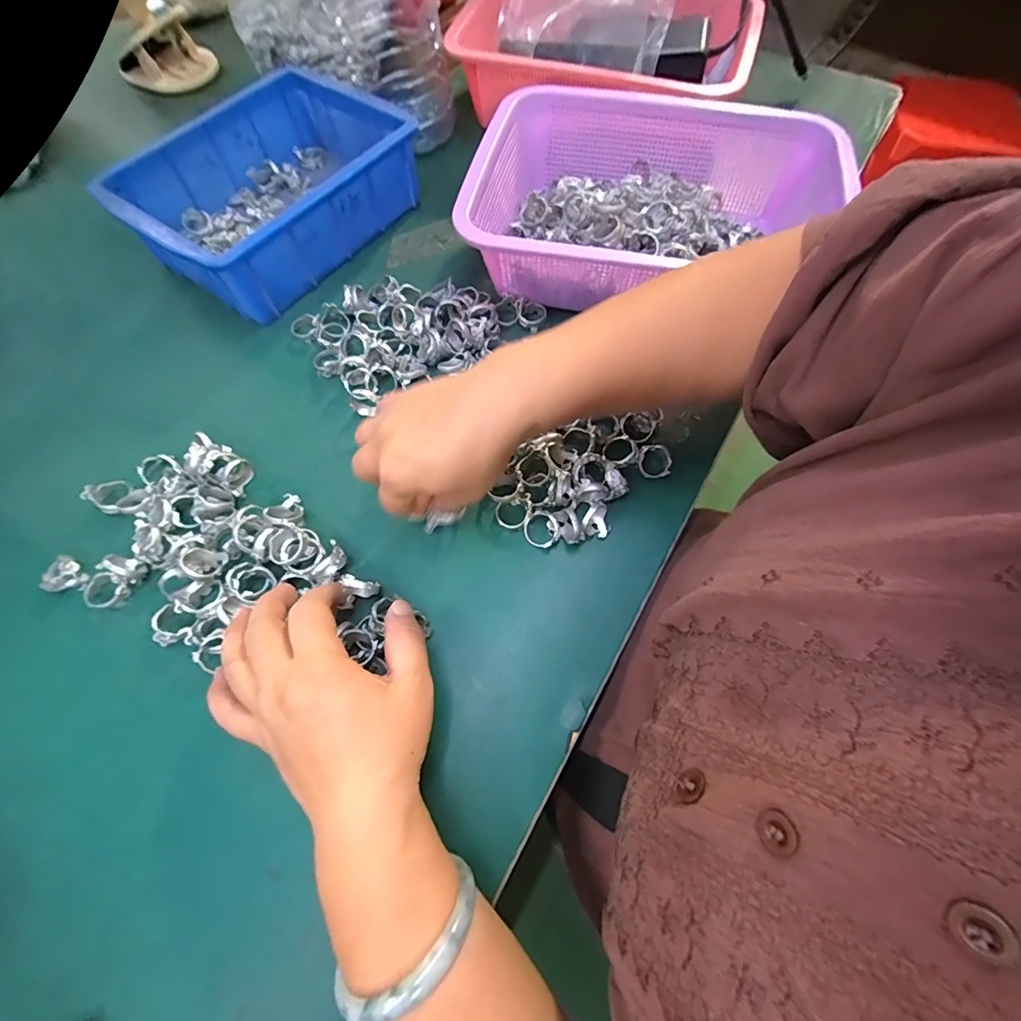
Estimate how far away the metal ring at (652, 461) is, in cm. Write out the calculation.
Endpoints: (636, 461), (672, 461)
Real size ≈ 2.7 cm
Apparent size = 672 − 636 = 36 px
Focal length ≈ 460 px
Depth = focal length × real size ÷ apparent size = 460 × 2.7 ÷ 36 = 34.5 cm
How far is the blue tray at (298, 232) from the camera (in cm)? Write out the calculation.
Endpoints: (165, 264), (374, 95)
Real size ≈ 25.8 cm
Apparent size = √((374 − 165)² + (264 − 95)²) = 269 px
Depth = focal length × real size ÷ apparent size = 460 × 25.8 ÷ 269 = 44.1 cm
